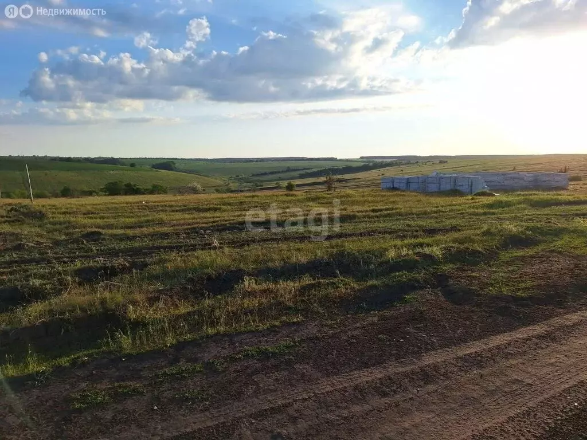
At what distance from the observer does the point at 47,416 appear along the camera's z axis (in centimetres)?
394

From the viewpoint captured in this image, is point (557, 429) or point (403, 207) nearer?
point (557, 429)

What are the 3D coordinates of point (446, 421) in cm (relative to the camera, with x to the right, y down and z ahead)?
(135, 178, 378)

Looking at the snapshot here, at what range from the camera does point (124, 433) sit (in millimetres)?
3682

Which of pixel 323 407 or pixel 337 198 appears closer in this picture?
pixel 323 407

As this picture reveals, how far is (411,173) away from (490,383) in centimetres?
7770

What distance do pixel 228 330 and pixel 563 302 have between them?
16.9ft

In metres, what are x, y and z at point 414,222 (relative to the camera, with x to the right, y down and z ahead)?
(4.83, 0.08, 17.14)

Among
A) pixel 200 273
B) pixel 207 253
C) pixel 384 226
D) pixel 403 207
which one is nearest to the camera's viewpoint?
pixel 200 273

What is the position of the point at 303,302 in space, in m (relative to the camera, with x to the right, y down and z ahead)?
(0.16, 1.34, 6.96)

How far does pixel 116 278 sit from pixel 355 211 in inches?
573

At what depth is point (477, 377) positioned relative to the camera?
4.47 m

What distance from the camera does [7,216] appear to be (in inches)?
803

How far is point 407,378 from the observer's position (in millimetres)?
4480

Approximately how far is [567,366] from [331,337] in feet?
8.67

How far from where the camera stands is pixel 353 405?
158 inches

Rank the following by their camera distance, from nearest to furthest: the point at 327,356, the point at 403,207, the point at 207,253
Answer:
1. the point at 327,356
2. the point at 207,253
3. the point at 403,207

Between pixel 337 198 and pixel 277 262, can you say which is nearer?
pixel 277 262

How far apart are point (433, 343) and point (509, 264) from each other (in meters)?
4.70

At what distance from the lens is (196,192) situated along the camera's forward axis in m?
59.1

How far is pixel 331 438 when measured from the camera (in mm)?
3576

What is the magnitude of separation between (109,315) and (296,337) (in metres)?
3.00

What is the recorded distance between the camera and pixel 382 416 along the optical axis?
386 centimetres
